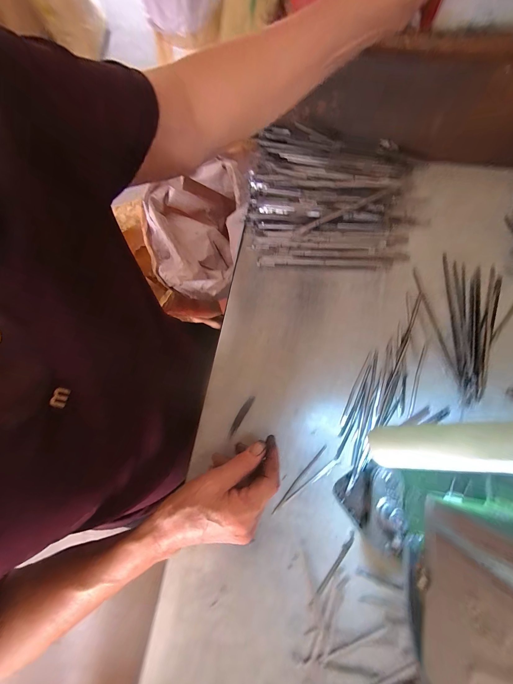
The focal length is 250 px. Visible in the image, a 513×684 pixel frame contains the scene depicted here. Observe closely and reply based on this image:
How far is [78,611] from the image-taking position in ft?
0.732

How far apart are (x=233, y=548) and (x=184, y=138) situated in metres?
0.469

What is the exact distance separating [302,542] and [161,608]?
16.8 cm

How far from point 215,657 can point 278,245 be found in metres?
0.485

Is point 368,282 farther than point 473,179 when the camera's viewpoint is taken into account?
No

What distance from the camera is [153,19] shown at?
108.0 centimetres

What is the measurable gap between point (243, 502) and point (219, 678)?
0.199 metres

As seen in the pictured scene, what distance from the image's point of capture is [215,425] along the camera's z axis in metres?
0.306

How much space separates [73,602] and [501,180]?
76.4 cm

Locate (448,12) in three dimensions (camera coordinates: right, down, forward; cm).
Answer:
(27.0, -46.5, 34.7)

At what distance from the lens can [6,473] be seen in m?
0.170

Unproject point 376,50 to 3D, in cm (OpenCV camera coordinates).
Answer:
(15.0, -36.4, 30.8)

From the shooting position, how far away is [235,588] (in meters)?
0.267

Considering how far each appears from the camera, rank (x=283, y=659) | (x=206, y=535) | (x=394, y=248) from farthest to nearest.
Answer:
(x=394, y=248) > (x=283, y=659) > (x=206, y=535)

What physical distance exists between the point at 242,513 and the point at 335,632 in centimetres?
18.1

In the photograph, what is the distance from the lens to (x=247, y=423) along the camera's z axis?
30.6 cm

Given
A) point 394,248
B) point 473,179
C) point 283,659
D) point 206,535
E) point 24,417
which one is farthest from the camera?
point 473,179

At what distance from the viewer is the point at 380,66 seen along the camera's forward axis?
1.060 ft

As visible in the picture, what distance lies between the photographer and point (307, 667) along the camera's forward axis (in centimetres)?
24.6

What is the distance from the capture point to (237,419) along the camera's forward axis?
1.010 feet

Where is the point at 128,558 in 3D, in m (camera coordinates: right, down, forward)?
(-0.114, 0.193, 0.220)

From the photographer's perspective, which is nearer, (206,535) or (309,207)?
(206,535)
